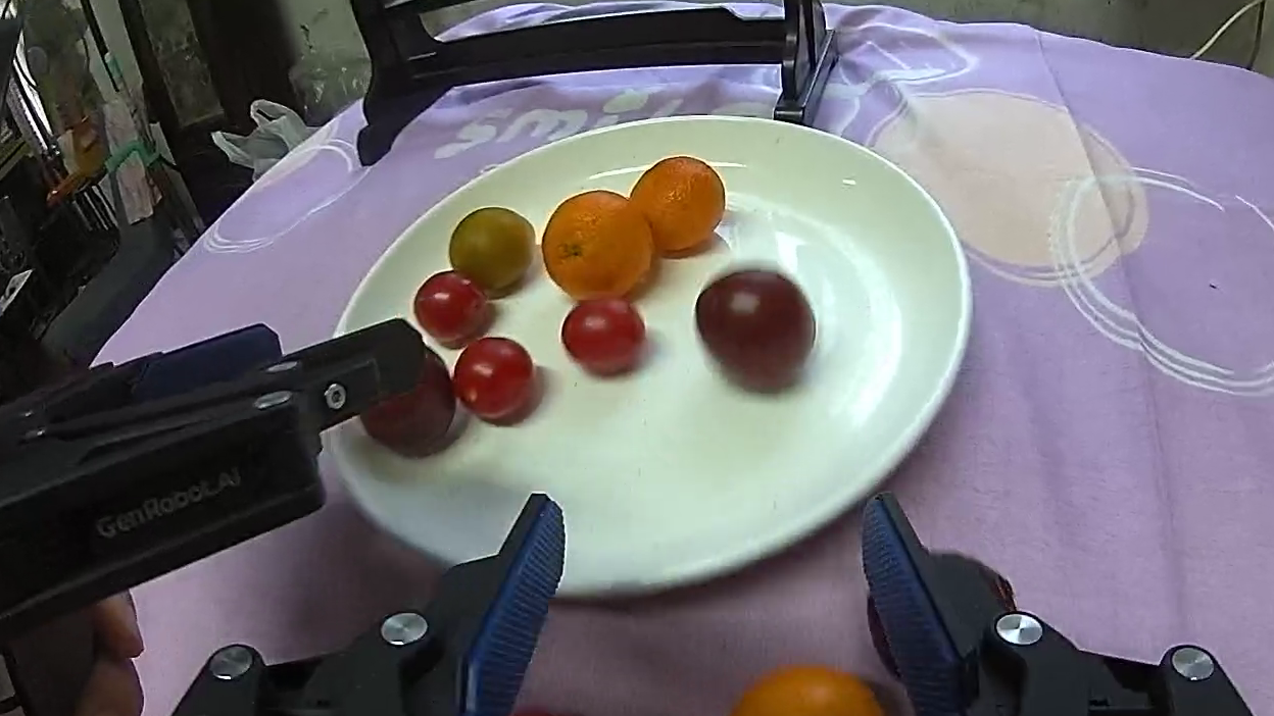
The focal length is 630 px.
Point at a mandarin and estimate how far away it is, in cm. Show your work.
Pixel: (595, 239)
Opposite edges: (542, 249), (653, 240)
Span in the image = √((653 − 542)² + (249 − 240)²) = 111 px
Real span ≈ 4.6 cm
Depth = focal length × real span ÷ span in the image = 630 × 4.6 ÷ 111 = 26.1 cm
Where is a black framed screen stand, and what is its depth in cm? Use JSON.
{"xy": [413, 68], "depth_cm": 45.8}
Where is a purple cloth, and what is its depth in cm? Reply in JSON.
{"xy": [1219, 423], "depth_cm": 17.9}
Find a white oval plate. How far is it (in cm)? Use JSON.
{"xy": [674, 473], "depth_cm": 20.4}
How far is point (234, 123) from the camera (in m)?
1.123
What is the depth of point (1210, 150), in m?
0.283
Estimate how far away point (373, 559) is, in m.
0.198
